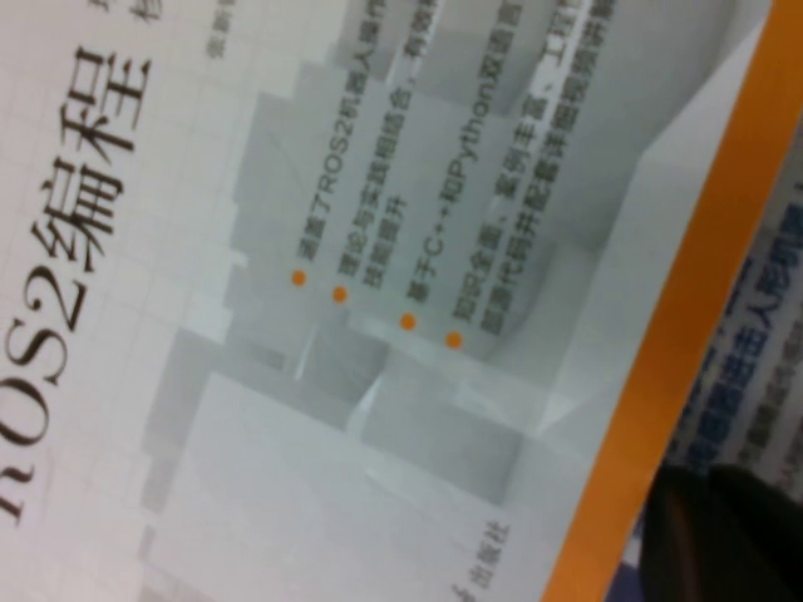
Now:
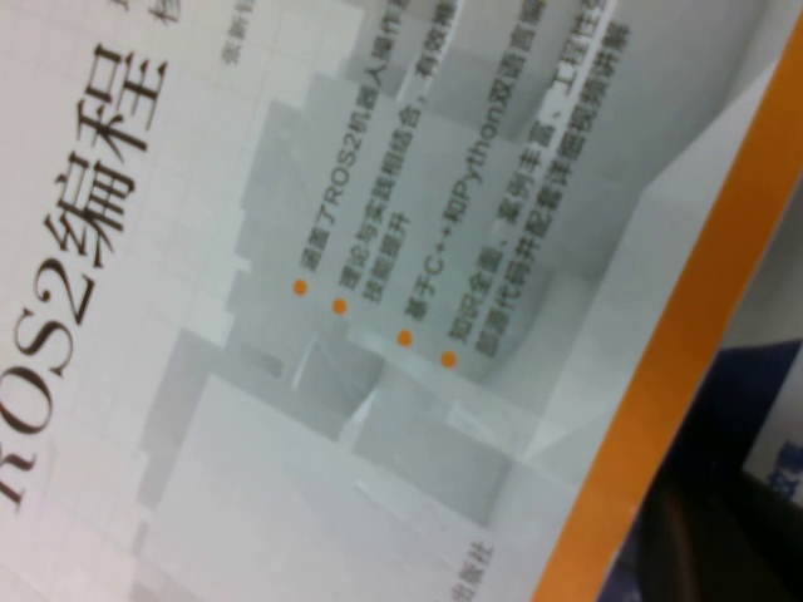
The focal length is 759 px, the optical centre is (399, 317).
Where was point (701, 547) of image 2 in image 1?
on the gripper
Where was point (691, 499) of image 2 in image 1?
on the gripper
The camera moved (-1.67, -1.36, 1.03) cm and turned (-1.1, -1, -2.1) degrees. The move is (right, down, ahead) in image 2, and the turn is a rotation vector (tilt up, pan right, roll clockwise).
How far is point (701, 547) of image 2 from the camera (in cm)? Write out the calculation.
In image 1: it moves with the camera, so can't triangulate
Estimated depth ≈ 9.1 cm
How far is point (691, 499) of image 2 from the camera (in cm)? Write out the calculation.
In image 1: it moves with the camera, so can't triangulate
Estimated depth ≈ 10.2 cm
